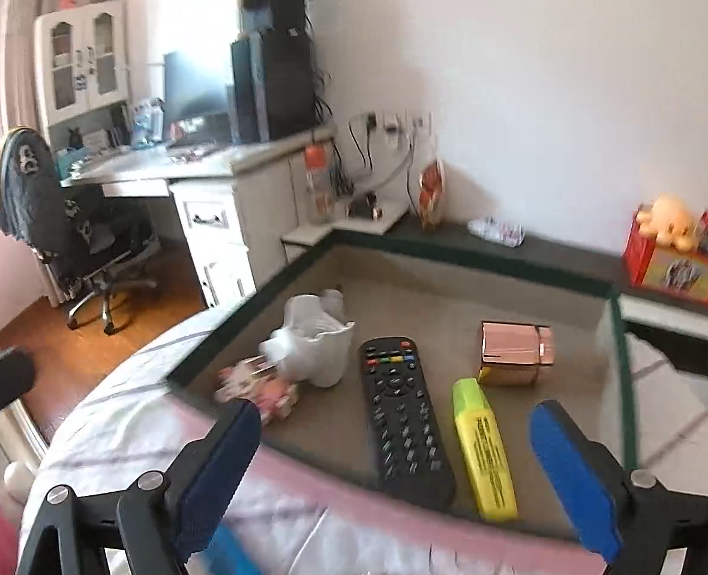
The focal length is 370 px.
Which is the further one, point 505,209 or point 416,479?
point 505,209

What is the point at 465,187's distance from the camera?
1.21m

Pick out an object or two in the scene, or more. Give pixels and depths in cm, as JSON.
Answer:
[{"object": "black remote control", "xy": [403, 410], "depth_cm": 22.7}, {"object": "yellow highlighter pen", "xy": [484, 449], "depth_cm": 19.7}, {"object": "copper-coloured cylinder tin", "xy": [514, 353], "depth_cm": 23.1}]

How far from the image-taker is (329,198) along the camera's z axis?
3.884 ft

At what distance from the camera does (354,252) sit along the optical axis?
1.229 ft

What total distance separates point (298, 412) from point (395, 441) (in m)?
0.08

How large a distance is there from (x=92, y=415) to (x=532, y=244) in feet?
3.93

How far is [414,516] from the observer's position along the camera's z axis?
14.4 centimetres

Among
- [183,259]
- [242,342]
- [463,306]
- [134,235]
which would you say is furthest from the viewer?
[183,259]

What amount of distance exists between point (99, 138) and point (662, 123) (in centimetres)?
273.6

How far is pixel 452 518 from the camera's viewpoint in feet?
0.44

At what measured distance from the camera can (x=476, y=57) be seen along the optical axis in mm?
956

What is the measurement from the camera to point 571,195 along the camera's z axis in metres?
1.04

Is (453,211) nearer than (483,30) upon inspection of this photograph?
No

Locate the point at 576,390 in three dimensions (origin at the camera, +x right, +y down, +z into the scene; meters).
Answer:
(0.169, 0.079, 0.239)

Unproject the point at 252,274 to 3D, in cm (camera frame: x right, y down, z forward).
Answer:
(-31.1, -4.2, 111.0)

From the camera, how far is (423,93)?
110.0cm

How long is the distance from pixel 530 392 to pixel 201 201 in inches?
41.06
